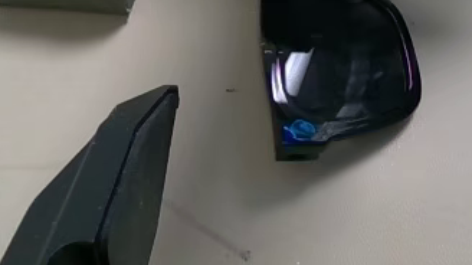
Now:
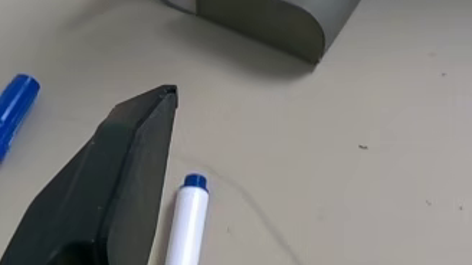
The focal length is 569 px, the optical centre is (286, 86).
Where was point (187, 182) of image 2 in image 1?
hidden
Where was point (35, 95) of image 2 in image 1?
out of view
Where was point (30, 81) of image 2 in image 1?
out of view
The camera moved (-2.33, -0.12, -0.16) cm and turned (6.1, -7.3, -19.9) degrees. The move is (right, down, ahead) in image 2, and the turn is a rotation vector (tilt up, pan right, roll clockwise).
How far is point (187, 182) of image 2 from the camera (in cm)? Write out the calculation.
Same point in image 1: hidden, so can't triangulate
Estimated depth ≈ 17.4 cm
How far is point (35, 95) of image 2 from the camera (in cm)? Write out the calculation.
Same point in image 1: out of view, so can't triangulate
Estimated depth ≈ 19.6 cm
